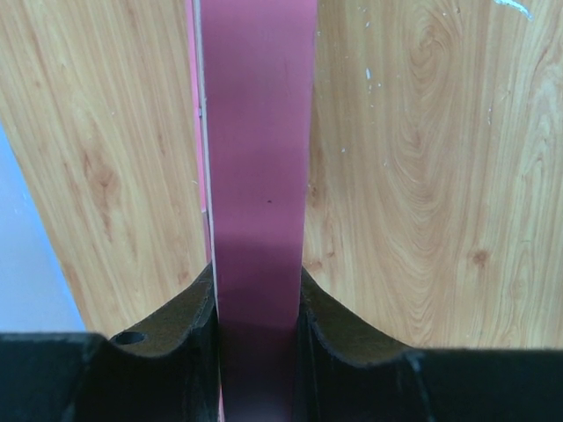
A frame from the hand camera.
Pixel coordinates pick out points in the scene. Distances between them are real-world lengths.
Please determine how far apart point (189, 344) and point (175, 82) are.

37.2cm

How far off is point (213, 396) from whoever took this picture?

8.7cm

camera to point (175, 82) distance pls

38.9cm

Looking at this photo, is point (189, 344) or point (547, 308) farther from where the picture was taken?

Point (547, 308)

Give me the range from the camera to point (3, 170).

51.7cm

Of point (185, 59) and point (254, 41), which lies nearer to the camera?

Point (254, 41)

